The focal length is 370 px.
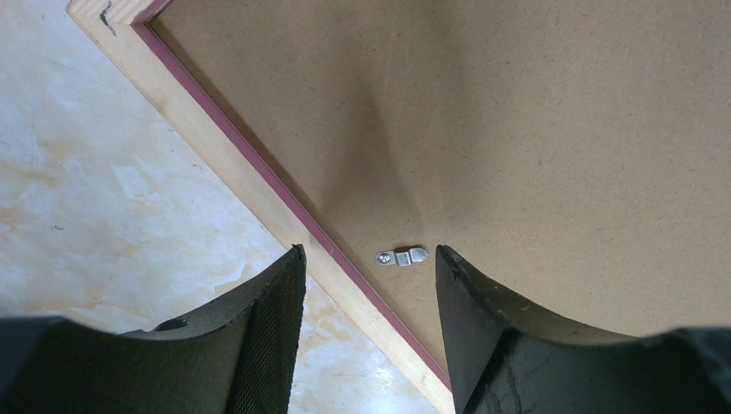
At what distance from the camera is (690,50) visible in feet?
0.427

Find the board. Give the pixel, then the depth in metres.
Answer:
(534, 129), 0.141 metres

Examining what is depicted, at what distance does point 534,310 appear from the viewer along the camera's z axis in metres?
0.086

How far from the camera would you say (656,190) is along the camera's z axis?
153mm

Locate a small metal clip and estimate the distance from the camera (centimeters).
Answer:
(401,256), 17.2 centimeters

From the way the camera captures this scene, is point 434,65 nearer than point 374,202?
Yes

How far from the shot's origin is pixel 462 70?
0.133m

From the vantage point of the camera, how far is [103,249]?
19.1 cm

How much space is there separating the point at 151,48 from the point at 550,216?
0.168 meters

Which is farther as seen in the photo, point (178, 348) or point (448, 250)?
point (448, 250)

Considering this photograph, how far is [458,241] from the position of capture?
0.166 meters

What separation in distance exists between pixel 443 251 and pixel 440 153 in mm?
38

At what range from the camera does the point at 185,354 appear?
5.1 centimetres

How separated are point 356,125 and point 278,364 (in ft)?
0.290

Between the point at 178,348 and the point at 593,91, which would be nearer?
the point at 178,348

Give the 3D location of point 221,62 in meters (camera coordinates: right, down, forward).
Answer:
(-0.056, -0.053, 0.137)

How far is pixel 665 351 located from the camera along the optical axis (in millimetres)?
38

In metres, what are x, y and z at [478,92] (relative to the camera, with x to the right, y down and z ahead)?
(0.039, -0.042, 0.136)

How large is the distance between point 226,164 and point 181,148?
2.7 centimetres
